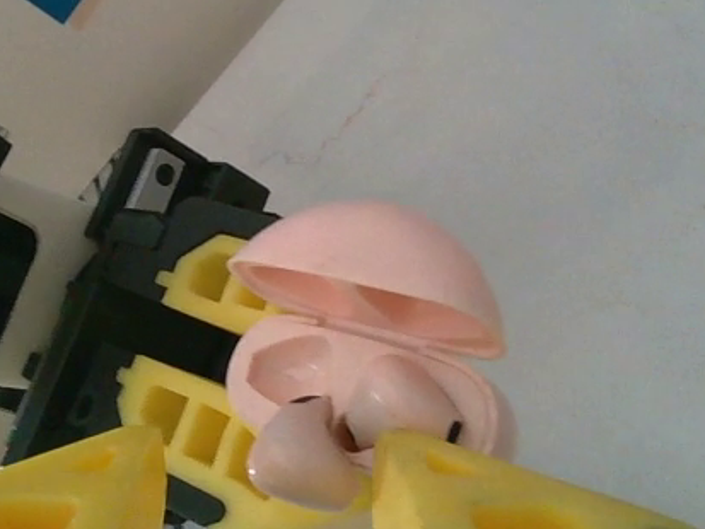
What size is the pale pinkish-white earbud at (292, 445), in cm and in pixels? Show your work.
Real span ~ 1.4 cm
Edge pixels: (278, 411), (318, 507)
Apparent span = sqrt((318 - 278)**2 + (507 - 411)**2) = 104 px
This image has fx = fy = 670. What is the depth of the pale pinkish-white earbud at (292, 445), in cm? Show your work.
Depth = focal length * real span / apparent span = 670 * 1.4 / 104 = 9.0 cm
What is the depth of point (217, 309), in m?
0.143
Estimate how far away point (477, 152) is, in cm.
37.5
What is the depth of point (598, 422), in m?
0.269
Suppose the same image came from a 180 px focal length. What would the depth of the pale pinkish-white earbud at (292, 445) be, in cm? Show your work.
Depth = focal length * real span / apparent span = 180 * 1.4 / 104 = 2.4 cm
